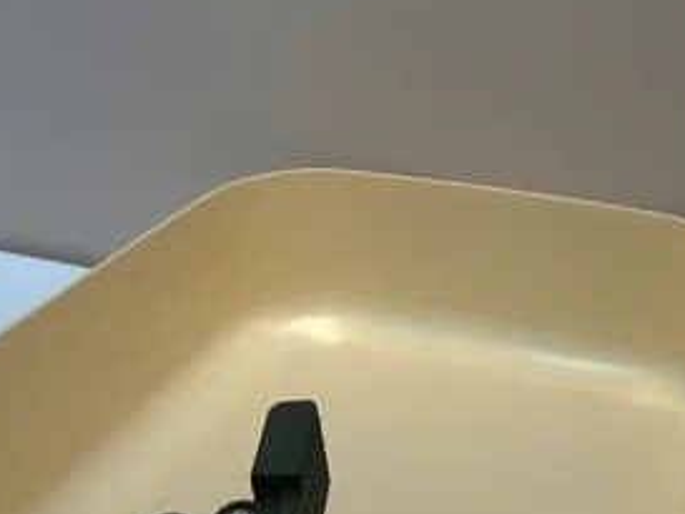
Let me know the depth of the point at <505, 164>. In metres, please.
0.446
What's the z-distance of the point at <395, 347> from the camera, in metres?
0.475
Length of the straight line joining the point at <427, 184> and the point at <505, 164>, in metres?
0.037
